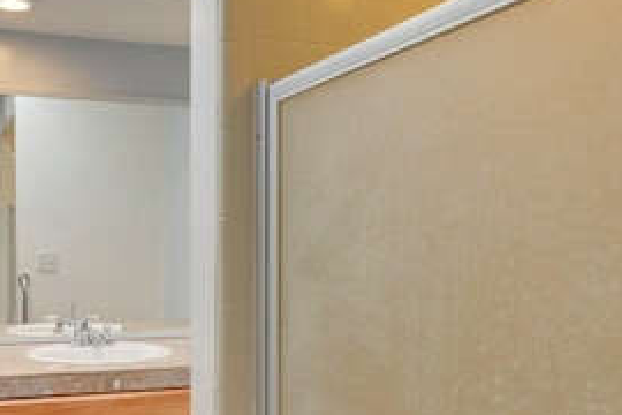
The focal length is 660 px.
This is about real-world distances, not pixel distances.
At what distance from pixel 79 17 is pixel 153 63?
0.43 metres

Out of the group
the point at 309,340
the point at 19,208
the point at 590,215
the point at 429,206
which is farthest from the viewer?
the point at 19,208

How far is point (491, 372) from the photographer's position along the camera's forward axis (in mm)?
791

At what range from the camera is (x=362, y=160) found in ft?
3.28

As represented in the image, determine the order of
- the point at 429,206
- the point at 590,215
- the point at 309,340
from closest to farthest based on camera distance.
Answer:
the point at 590,215, the point at 429,206, the point at 309,340

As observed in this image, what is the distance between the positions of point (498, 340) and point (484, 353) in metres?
0.02

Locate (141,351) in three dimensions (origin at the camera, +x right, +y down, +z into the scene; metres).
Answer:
(-0.60, 0.51, 2.25)

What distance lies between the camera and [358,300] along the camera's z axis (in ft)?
3.25

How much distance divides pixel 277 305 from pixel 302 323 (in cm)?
8

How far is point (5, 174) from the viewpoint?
238 centimetres

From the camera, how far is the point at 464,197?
2.75ft

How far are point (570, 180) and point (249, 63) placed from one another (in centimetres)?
64

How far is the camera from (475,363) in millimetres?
808

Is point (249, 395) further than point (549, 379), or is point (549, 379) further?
point (249, 395)

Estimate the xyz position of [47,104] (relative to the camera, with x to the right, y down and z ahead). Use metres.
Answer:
(-1.03, -0.40, 2.45)

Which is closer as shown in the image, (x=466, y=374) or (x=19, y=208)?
(x=466, y=374)

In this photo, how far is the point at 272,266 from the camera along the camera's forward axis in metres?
1.16

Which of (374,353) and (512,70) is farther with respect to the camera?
(374,353)

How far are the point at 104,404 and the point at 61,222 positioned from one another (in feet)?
2.98

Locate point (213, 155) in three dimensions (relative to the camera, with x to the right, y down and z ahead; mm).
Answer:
(-187, -96, 1230)

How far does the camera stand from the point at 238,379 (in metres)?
1.18

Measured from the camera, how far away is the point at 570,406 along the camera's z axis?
718 mm

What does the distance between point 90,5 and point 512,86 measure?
1.72 metres
